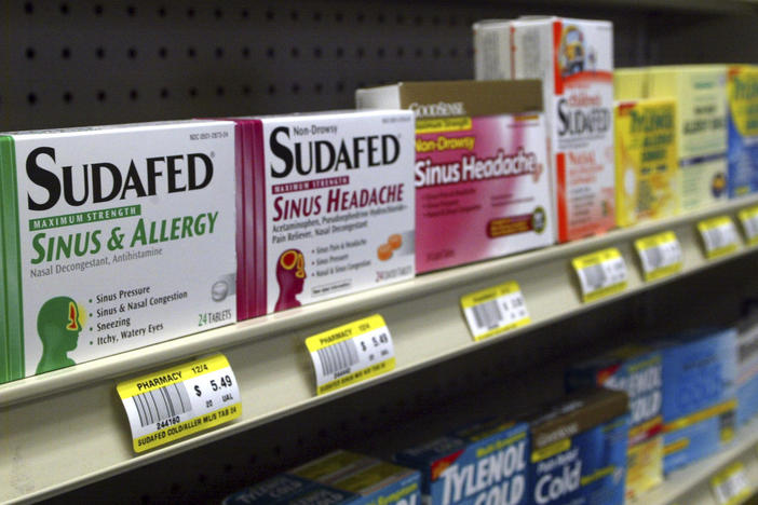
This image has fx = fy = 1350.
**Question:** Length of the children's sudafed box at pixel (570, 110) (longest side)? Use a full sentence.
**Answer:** Measured along its longest side, the children's sudafed box at pixel (570, 110) is about 13.0 centimetres.

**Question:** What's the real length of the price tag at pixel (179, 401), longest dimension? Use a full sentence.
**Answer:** The true length of the price tag at pixel (179, 401), not its pixel size, is 4.7 centimetres.

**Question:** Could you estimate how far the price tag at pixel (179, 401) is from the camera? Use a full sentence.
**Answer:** The price tag at pixel (179, 401) is at a depth of 56.4 centimetres.

